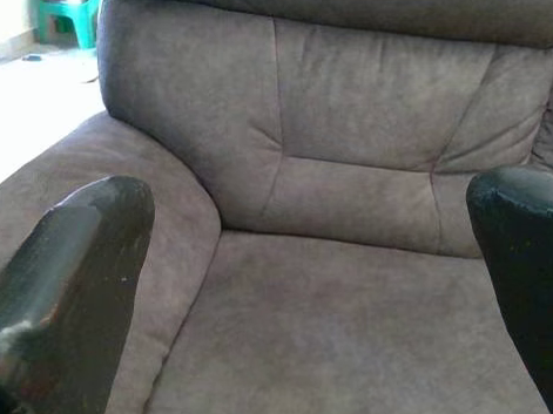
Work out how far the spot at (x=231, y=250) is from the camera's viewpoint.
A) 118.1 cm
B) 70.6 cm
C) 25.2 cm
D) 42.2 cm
B)
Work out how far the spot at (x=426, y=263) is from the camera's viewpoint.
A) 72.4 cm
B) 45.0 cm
A)
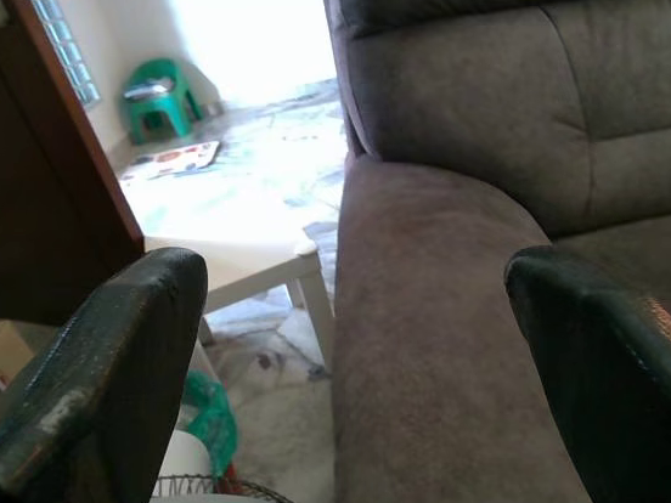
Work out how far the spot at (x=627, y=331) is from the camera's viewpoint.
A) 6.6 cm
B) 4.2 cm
A)
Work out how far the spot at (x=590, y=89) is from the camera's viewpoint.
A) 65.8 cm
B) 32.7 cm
A)
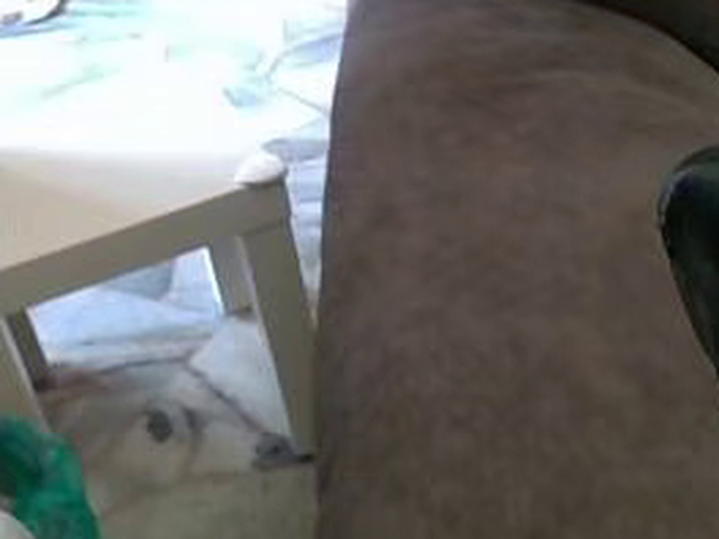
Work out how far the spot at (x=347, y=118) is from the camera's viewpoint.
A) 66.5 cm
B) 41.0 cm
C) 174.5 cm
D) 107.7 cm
A)
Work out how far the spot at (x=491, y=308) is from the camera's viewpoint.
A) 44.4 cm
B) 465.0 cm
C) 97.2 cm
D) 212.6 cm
A)
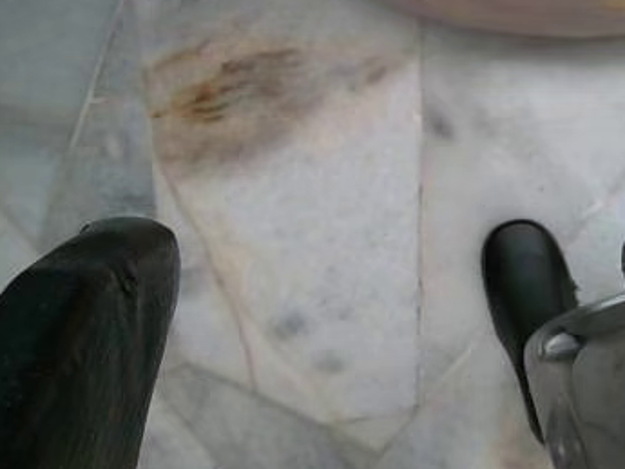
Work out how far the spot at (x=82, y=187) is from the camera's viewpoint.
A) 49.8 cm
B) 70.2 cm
B)
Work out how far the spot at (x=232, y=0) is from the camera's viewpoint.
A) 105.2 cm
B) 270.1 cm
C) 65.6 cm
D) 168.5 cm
C)
